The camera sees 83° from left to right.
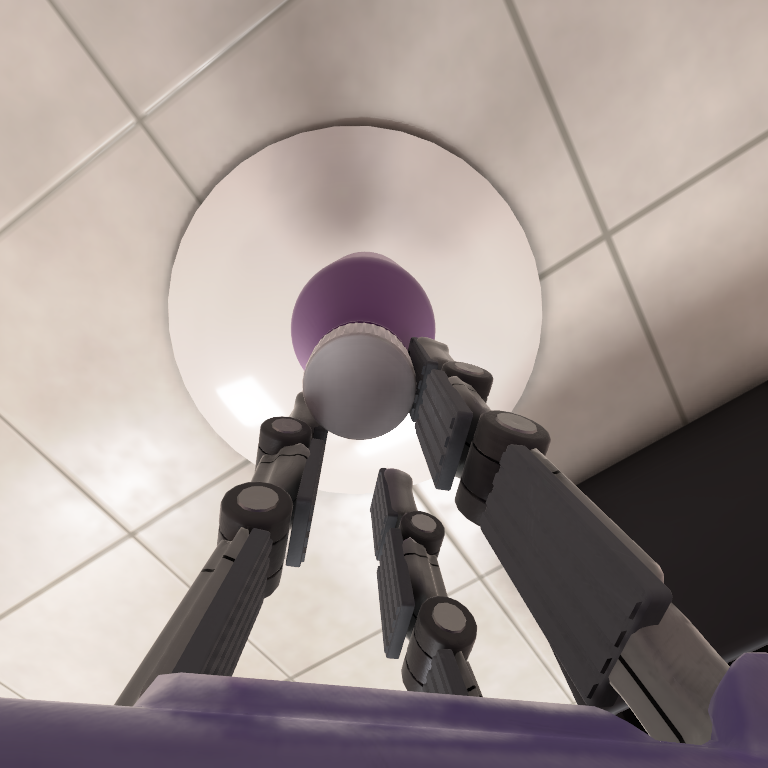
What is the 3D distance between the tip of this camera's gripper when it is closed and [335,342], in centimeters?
4.1

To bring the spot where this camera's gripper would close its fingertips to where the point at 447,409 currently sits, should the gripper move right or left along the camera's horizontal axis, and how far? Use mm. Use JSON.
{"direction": "right", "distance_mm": 22}

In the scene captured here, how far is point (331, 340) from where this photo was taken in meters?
0.12

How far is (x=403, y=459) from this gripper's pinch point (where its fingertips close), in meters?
0.32

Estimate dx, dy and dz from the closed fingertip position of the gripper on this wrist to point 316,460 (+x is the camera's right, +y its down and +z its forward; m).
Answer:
(-0.010, -0.002, -0.032)

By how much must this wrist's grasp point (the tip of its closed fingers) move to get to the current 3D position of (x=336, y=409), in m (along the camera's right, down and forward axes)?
(-0.006, -0.014, -0.016)

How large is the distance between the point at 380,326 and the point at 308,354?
0.05 metres

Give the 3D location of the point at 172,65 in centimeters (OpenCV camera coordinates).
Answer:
(-16.9, -25.5, 34.5)

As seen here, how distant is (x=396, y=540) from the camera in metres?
0.13

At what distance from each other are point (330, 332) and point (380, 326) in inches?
0.64

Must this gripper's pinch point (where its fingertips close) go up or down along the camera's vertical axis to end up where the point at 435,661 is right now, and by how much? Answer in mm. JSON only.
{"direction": "down", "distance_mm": 41}

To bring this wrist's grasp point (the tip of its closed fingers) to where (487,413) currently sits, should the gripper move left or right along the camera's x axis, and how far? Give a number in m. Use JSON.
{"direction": "right", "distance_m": 0.030}

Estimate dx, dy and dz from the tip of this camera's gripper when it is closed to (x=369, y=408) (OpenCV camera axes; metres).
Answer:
(0.004, -0.015, -0.016)

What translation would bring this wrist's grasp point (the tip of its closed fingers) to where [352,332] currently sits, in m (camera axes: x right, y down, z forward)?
(-0.001, -0.037, -0.022)

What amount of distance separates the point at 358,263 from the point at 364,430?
0.291ft

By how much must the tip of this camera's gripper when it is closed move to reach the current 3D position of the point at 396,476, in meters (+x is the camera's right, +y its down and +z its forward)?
(0.013, 0.013, 0.019)

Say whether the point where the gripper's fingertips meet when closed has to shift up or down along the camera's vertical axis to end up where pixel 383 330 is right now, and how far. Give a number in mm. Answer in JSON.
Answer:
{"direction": "up", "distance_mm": 38}

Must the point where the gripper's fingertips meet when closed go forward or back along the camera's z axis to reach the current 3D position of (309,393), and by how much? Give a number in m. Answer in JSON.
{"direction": "back", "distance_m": 0.018}

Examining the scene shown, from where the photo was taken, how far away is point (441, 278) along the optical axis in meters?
0.39

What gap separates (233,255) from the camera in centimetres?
37.4
